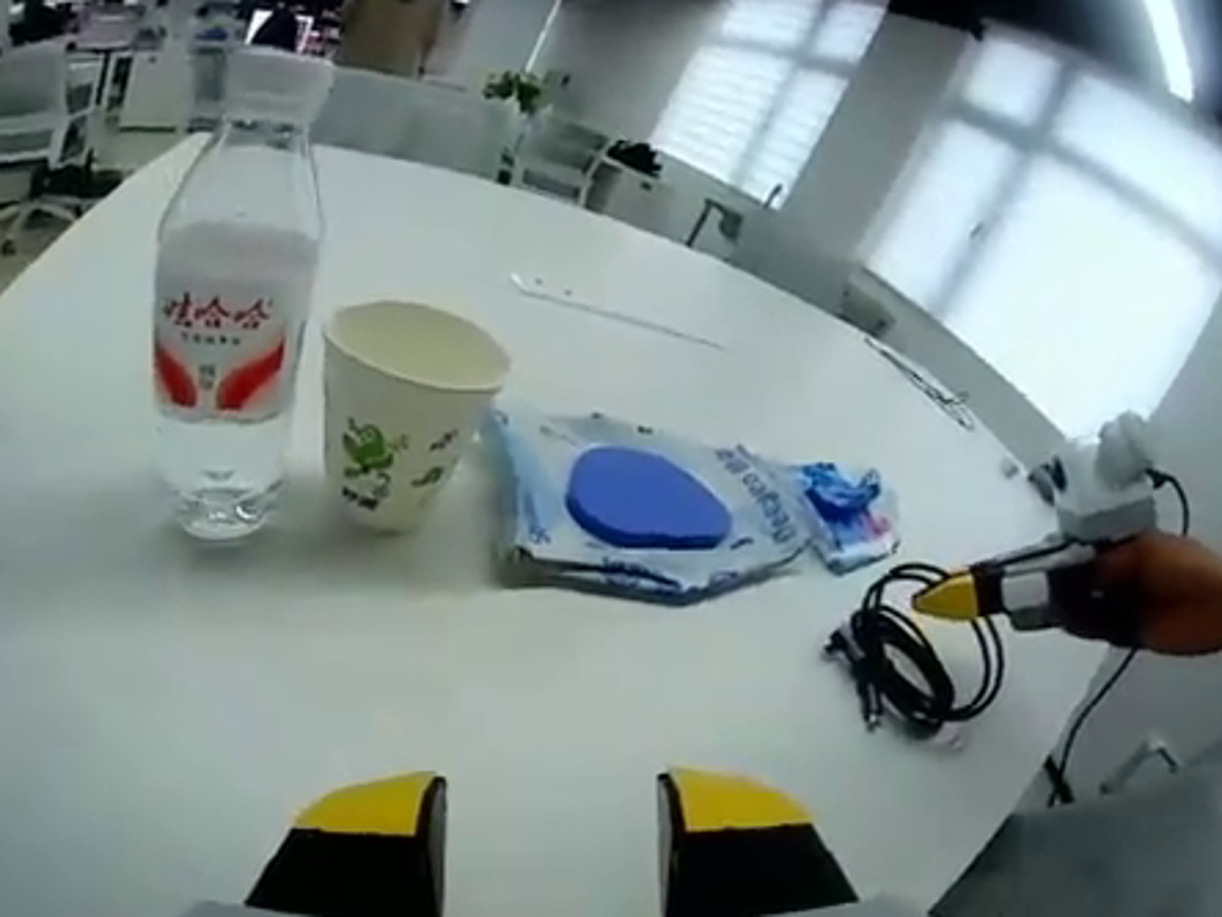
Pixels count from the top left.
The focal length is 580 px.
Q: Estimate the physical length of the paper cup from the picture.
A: I make the paper cup about 94 mm.
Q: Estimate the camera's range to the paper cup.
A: The camera is 194 mm from the paper cup.
